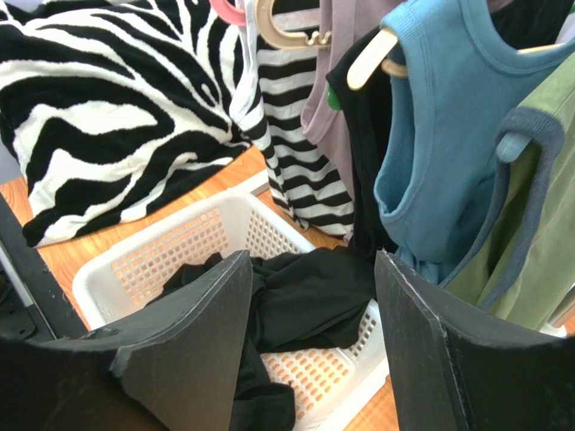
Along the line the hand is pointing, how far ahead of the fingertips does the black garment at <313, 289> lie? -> 15.8 centimeters
